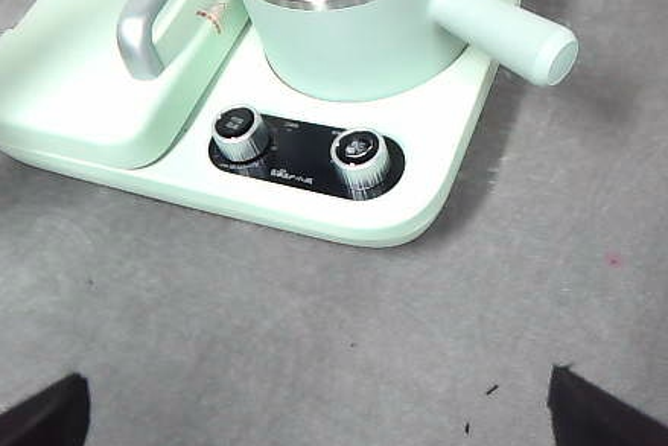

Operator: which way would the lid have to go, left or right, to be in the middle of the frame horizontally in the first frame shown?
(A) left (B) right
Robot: (B)
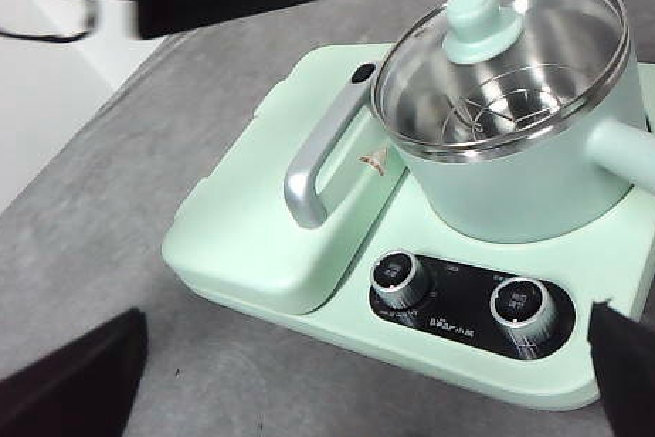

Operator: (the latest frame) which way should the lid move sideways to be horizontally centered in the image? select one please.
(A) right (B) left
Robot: (B)
